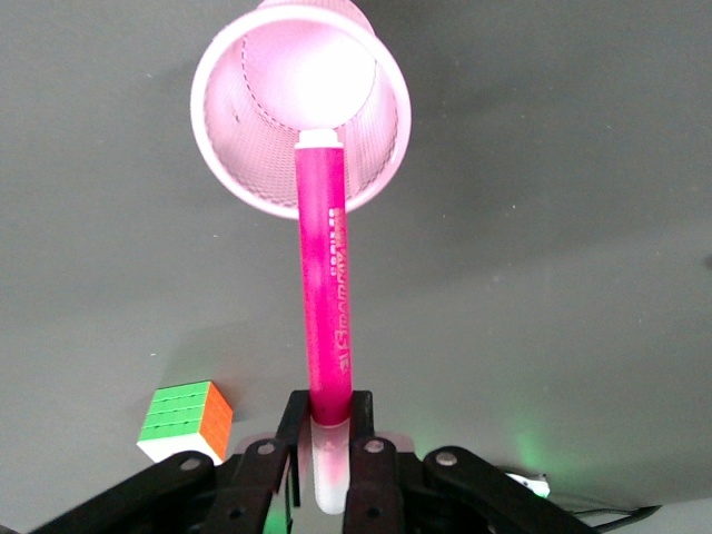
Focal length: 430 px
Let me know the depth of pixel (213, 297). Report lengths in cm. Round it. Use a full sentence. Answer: Pixel (213, 297) is at a depth of 36 centimetres.
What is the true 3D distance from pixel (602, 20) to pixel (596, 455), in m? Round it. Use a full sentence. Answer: The distance from pixel (602, 20) to pixel (596, 455) is 0.55 metres.
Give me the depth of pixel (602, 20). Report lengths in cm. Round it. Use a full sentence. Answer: In camera coordinates, pixel (602, 20) has a depth of 24 centimetres.
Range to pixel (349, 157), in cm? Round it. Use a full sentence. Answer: From the lens, pixel (349, 157) is about 24 centimetres away.
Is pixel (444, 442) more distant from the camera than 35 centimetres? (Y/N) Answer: Y
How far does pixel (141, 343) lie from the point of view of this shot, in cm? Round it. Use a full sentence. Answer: From where the picture was taken, pixel (141, 343) is about 39 centimetres away.
